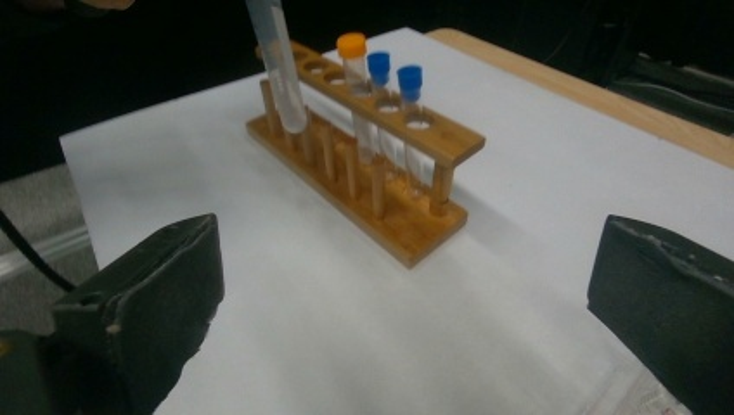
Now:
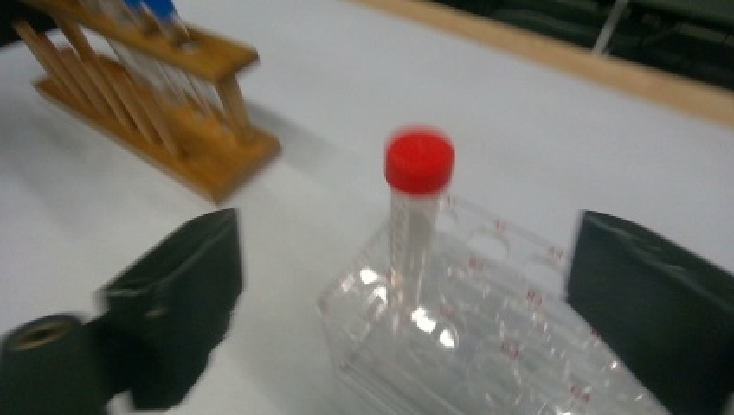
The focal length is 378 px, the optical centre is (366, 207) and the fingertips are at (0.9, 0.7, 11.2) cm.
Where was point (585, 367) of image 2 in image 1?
out of view
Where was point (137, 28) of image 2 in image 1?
[371, 98]
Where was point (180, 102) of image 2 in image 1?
[375, 162]
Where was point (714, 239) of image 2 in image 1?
out of view
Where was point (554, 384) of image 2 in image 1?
out of view
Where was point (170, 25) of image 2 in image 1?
[411, 102]
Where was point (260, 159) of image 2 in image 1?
[449, 229]
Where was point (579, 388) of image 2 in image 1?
out of view
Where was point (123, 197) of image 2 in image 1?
[321, 243]
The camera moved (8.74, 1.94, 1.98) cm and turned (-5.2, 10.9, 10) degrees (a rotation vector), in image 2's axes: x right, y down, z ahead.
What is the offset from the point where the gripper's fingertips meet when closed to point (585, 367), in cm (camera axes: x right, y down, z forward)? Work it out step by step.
Same point in image 1: out of view, so can't triangulate
Estimated depth ≈ 12.5 cm
Right of the camera = (x - centre x) · depth / focal length = (585 - 366) · 12.5 / 378 = 7.2 cm
Down from the camera = (y - centre y) · depth / focal length = (367 - 207) · 12.5 / 378 = 5.3 cm
From the fingertips = (right, down, depth) - fingertips = (7.2, 5.3, 12.5) - (0.9, 0.7, 11.2) = (6.3, 4.6, 1.3) cm
Is that point where the fingertips would close? no
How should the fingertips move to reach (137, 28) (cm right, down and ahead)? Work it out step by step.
Same point in image 1: (371, 98)
Lens distortion: small
Without the rotation = (371, 98) rotated by (5.2, -10.9, -10) degrees = (274, 64)
Parallax in x = 274 - 137 = 137 px
Pixels from centre = 274 - 366 = -92 px
Depth = (focal length · move right - pixels from centre · move ahead) / parallax = (378 · 8.74 - (-92) · 1.98) / 137 = (3303.72 - (-182.16)) / 137 = 3485.88 / 137 = 25.4 cm
Right of the camera ≈ -15.6 cm
Down from the camera ≈ -12.2 cm
From the fingertips = (right, down, depth) - fingertips = (-15.6, -12.2, 25.4) - (0.9, 0.7, 11.2) = (-16.5, -12.9, 14.2) cm
Is that point where the fingertips would close? no
